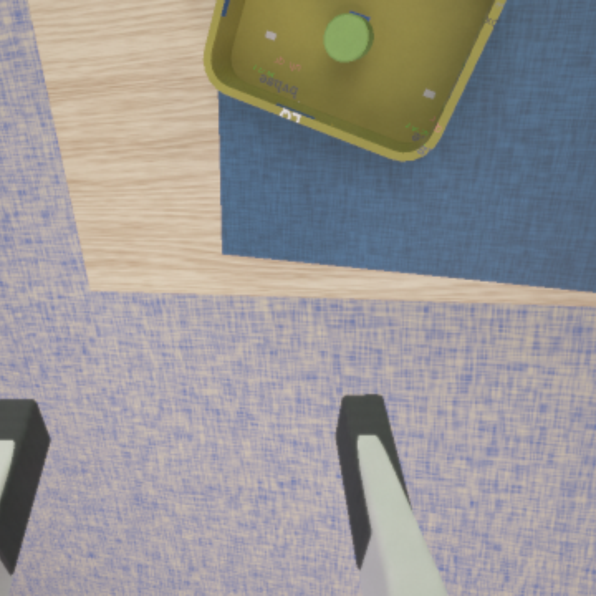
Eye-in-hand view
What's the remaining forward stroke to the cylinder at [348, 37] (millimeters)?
283 mm.

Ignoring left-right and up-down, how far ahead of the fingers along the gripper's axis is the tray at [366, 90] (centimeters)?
30.0 cm.

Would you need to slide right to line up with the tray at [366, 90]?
Yes.

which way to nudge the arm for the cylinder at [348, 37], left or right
Right.

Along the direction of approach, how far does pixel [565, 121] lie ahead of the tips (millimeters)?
260 mm.

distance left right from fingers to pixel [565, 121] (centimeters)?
Right by 21.8 cm.

